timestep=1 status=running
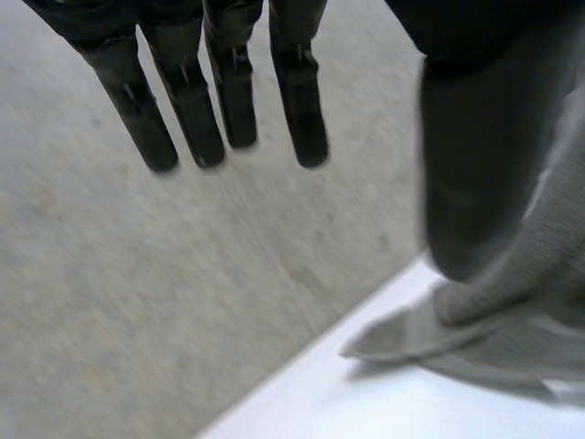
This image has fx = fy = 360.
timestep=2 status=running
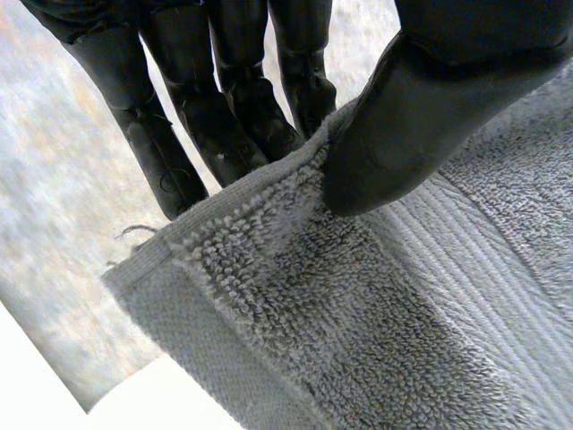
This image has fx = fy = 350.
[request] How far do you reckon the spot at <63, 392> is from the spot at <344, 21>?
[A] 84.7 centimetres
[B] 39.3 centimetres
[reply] [A]
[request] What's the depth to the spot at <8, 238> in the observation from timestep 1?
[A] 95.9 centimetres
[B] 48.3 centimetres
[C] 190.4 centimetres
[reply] [B]
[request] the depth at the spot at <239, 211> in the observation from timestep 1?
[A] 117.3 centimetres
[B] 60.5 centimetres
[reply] [B]
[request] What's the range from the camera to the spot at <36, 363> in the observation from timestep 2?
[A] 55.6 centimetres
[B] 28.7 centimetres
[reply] [A]
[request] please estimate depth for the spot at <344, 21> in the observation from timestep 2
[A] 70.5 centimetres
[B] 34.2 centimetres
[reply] [A]
